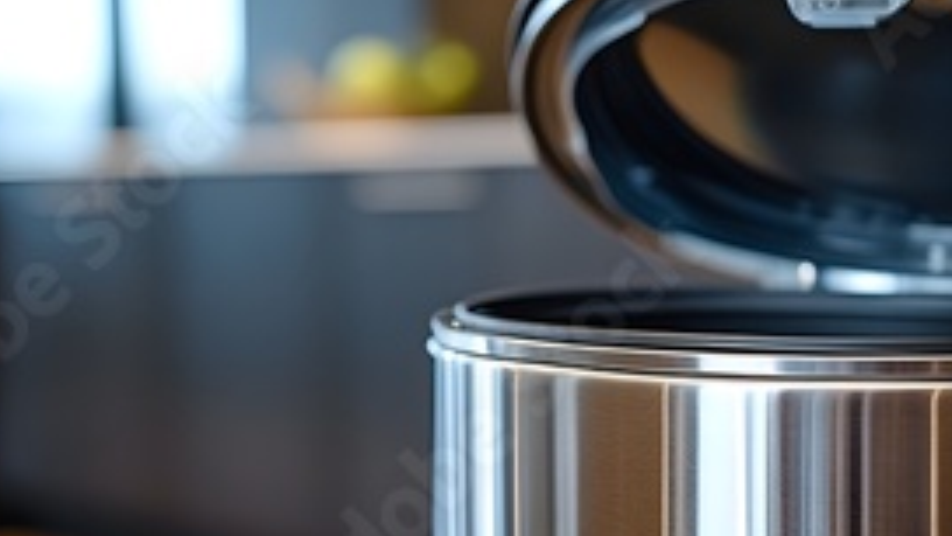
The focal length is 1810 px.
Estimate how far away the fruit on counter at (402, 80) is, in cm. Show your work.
Endpoints: (324, 75), (480, 75)
Physical size ≈ 32.8 cm
Size in pixels = 480 − 324 = 156 px
Depth = focal length × physical size ÷ size in pixels = 1810 × 32.8 ÷ 156 = 380.6 cm
